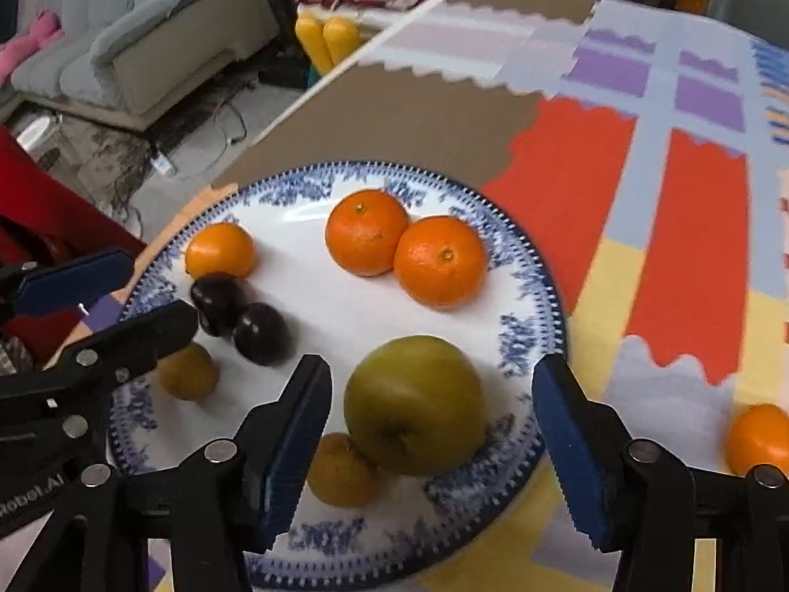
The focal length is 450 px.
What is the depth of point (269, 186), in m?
0.253
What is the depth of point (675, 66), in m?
0.339
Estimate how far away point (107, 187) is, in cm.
152.9
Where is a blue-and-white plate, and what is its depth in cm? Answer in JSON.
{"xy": [341, 315], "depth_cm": 20.4}
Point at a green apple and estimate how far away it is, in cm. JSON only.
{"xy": [414, 404], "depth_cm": 13.0}
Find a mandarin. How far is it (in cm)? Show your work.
Position in the image: (439, 265)
Edges: (398, 246), (484, 277)
Apparent span = √((484 − 398)² + (277 − 246)²) = 91 px
Actual span ≈ 3.8 cm
Distance = focal length × actual span / apparent span = 450 × 3.8 / 91 = 18.8 cm
